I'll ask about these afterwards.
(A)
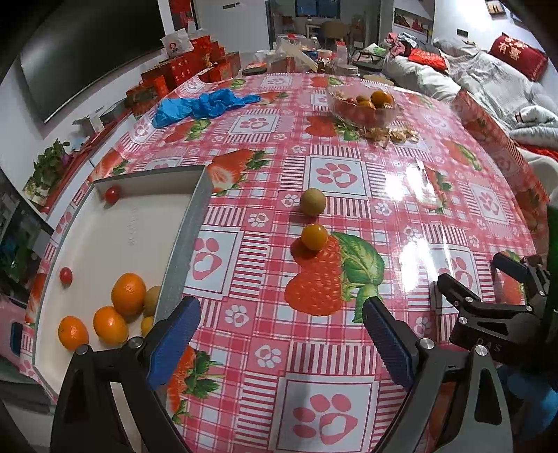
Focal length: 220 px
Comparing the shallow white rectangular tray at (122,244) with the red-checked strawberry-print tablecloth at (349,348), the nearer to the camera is the red-checked strawberry-print tablecloth.
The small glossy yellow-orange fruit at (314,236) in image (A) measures 23 millimetres across.
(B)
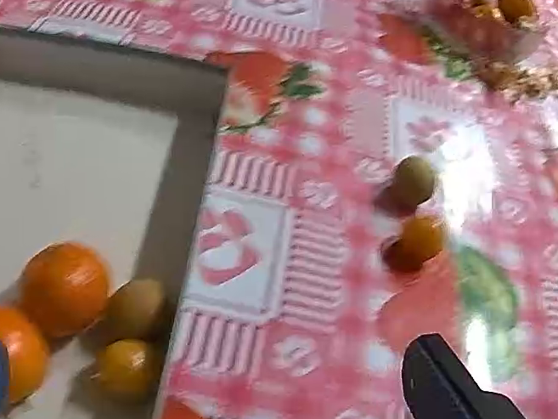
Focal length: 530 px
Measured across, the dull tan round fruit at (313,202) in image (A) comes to 26 millimetres.
